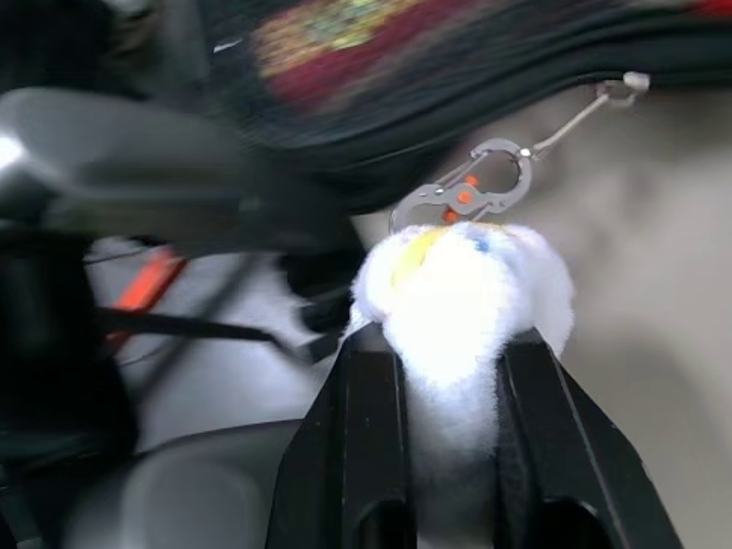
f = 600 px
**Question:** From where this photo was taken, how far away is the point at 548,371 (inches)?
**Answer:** 2.9 inches.

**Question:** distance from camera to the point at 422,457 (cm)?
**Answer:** 7.4 centimetres.

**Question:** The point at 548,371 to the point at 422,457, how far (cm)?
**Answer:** 1.9 centimetres.

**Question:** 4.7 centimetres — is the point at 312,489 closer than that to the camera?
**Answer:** No.

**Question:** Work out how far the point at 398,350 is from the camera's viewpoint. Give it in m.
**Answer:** 0.078 metres.

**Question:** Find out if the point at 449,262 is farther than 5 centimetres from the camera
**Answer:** Yes.

